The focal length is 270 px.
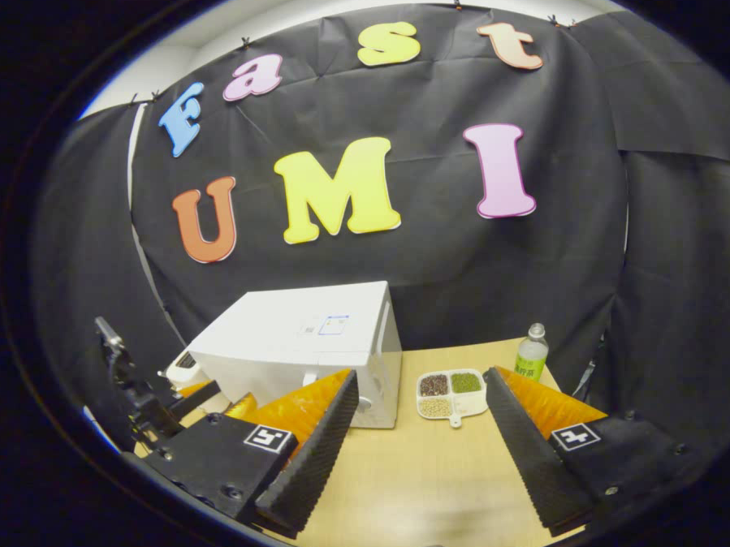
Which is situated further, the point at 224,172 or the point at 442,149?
the point at 224,172

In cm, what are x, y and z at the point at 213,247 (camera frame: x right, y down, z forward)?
(-53.9, -10.2, 79.9)

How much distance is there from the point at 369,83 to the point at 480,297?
816 millimetres

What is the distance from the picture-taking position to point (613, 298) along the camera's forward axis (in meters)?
0.602

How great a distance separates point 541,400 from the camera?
83 millimetres

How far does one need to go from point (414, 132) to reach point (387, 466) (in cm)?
89.6

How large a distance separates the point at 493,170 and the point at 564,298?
0.523 metres

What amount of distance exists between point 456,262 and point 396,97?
58.0cm

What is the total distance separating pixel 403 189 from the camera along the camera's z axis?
2.207 feet

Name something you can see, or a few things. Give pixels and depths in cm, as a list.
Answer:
- green-labelled bottle (532, 356): 38.1 cm
- microwave (304, 340): 43.9 cm

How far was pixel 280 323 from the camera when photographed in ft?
1.689

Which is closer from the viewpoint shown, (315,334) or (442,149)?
(315,334)

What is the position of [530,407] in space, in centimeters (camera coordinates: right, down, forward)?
(6.7, 6.6, 8.0)

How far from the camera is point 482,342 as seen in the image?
0.778 meters

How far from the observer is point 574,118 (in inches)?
16.89

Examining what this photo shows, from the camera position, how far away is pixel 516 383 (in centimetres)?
10.3

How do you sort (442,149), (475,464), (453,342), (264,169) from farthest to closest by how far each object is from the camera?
(453,342) > (264,169) > (442,149) > (475,464)

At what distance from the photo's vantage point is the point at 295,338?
1.469ft
